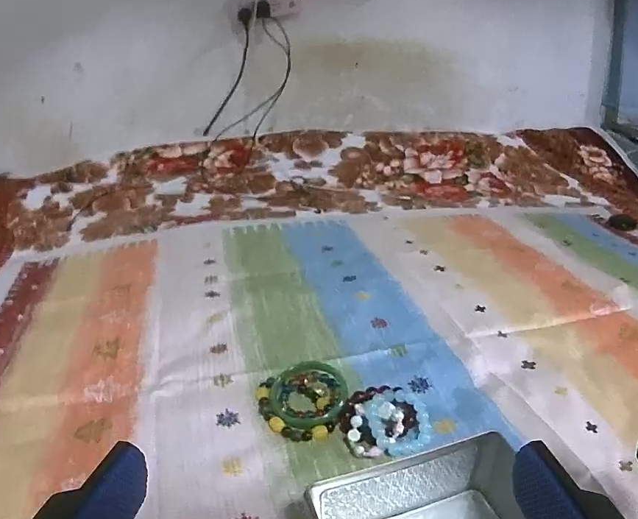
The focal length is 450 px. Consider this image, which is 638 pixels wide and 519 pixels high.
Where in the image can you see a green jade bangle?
[308, 401]

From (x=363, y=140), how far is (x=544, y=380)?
2.877 feet

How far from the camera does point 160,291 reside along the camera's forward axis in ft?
2.014

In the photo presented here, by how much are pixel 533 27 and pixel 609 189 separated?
57.7 cm

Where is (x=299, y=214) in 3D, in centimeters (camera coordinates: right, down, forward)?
(-3.9, -8.9, 89.6)

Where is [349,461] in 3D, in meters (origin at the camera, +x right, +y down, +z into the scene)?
(0.025, 0.169, 0.353)

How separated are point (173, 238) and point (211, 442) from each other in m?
0.500

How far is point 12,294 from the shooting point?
0.613m

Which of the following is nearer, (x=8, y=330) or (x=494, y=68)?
(x=8, y=330)

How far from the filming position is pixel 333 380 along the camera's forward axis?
17.24 inches

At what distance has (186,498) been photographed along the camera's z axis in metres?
0.302

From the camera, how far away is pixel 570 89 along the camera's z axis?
52.02 inches

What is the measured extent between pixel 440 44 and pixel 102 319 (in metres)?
1.165

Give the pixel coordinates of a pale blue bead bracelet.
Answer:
[399, 422]

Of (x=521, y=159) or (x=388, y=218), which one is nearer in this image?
(x=388, y=218)

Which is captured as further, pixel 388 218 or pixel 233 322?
pixel 388 218

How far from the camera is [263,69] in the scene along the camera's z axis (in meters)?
1.160

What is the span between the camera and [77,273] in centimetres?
67.0

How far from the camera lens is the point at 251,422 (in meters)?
0.389
